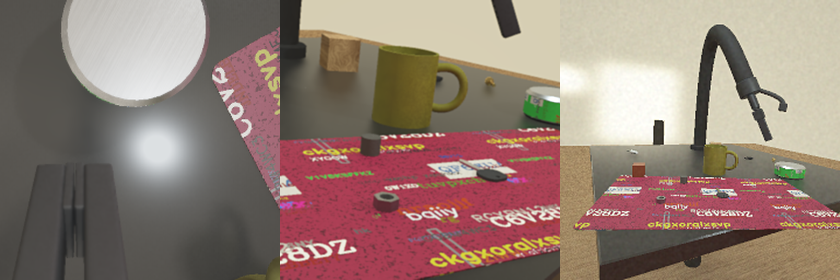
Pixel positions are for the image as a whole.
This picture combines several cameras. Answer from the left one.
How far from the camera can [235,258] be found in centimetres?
22.1

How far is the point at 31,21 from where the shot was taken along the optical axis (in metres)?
0.17

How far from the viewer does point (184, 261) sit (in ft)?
0.70

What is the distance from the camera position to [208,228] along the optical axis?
214 mm

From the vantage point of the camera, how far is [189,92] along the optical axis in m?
0.20

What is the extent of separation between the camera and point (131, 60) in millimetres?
152

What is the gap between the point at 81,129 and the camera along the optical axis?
18.7 cm

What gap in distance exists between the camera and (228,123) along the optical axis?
205 millimetres
